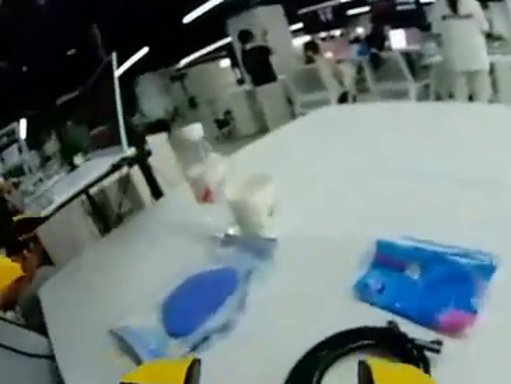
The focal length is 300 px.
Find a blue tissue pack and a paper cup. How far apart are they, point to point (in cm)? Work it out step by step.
Blue tissue pack: pixel (430, 283), depth ≈ 24.7 cm
Paper cup: pixel (249, 198), depth ≈ 36.9 cm
Offset across the image ≈ 19.7 cm
Depth offset = 36.9 - 24.7 = 12.2 cm
Straight-line distance = sqrt(offset across the image^2 + depth offset^2) = sqrt(19.7^2 + 12.2^2) = 23.2 cm
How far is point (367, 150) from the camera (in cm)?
60.8
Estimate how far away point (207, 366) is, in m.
0.251
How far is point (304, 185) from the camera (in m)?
0.540
